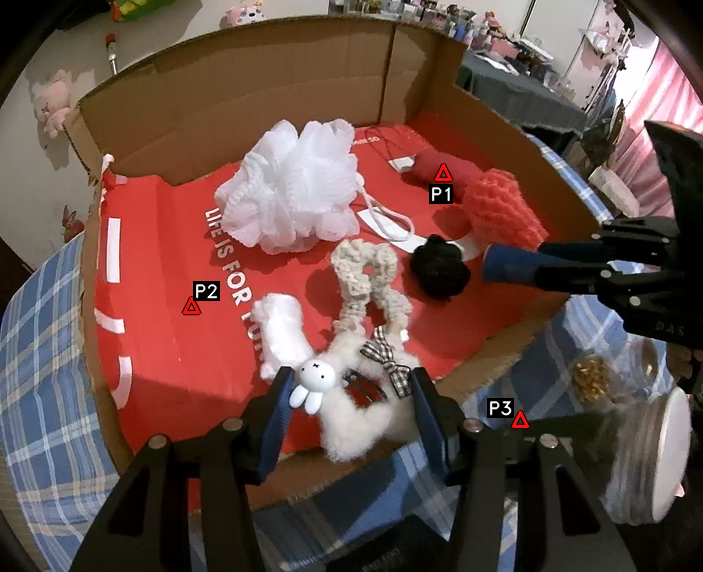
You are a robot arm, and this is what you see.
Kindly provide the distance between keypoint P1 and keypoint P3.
About 213 millimetres.

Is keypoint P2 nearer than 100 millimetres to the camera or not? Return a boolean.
False

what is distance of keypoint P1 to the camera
About 211 millimetres.

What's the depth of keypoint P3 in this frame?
About 154 millimetres.

